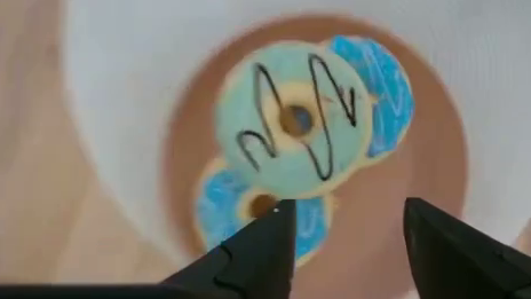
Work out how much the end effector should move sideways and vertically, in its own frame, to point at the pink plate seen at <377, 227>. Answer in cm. right 2.8 cm, down 7.8 cm
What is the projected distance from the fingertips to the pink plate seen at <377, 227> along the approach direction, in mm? 122 mm
